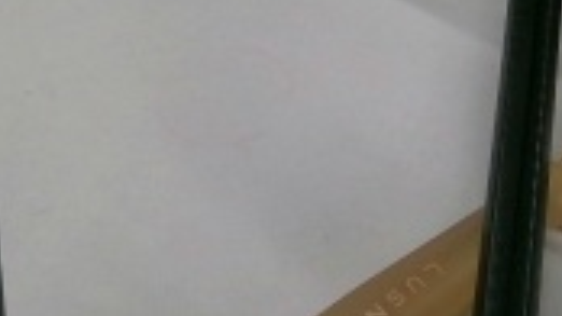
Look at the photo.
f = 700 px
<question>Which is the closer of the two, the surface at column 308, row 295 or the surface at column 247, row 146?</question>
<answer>The surface at column 308, row 295.</answer>
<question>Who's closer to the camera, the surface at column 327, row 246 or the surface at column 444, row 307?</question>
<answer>The surface at column 444, row 307.</answer>
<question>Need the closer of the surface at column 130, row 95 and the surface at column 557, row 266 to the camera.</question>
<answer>The surface at column 557, row 266.</answer>
